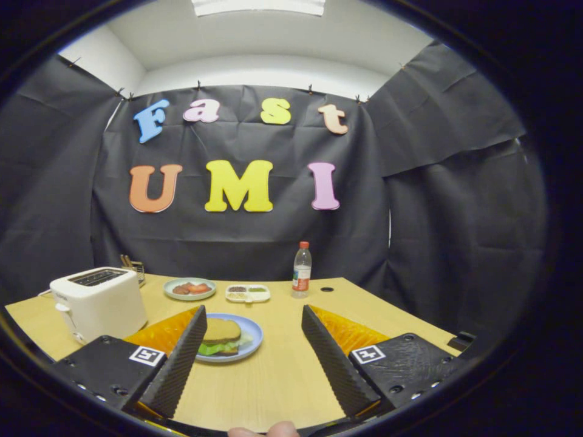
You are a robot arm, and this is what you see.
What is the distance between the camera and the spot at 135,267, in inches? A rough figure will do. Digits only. 21
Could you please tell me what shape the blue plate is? Round
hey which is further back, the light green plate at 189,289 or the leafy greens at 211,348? light green plate
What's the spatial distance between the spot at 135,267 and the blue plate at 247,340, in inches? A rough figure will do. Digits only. 21
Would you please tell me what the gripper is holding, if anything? Nothing, it appears empty
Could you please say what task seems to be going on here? It looks like a sandwich or breakfast is being prepared on the table.
